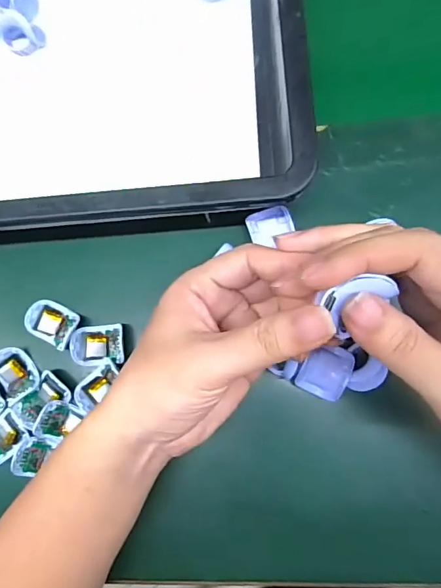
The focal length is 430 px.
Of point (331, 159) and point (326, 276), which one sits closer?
point (326, 276)

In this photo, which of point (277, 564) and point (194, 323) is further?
point (277, 564)

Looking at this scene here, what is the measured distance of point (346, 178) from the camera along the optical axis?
1.118ft

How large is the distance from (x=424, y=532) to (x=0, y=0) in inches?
21.07

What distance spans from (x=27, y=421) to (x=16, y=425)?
12mm

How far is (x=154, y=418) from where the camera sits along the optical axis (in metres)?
0.227

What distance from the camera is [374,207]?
1.100ft

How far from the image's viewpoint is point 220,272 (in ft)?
0.821

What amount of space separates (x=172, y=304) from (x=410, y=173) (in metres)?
0.223

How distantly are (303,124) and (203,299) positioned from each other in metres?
0.125

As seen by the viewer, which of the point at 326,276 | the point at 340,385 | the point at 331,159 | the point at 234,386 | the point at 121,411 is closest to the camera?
the point at 326,276

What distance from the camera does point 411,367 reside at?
0.666ft

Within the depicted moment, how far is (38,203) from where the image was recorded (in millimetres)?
272

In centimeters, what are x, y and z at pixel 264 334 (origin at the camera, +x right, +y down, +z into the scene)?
(2.0, 1.9, 21.2)

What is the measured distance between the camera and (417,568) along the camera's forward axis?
12.24 inches

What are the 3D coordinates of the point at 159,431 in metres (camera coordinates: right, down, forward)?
(-0.034, 0.074, 0.232)

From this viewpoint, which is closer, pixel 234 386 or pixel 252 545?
pixel 234 386

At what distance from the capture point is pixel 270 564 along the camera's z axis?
33.1 cm

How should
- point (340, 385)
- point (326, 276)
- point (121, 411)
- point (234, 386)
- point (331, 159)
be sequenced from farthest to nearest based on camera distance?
point (331, 159)
point (340, 385)
point (234, 386)
point (121, 411)
point (326, 276)

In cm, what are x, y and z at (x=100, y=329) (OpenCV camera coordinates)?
(-9.6, 2.8, 33.7)

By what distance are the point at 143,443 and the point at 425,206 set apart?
272 mm

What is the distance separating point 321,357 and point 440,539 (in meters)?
0.145

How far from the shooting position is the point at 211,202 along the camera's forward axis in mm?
268
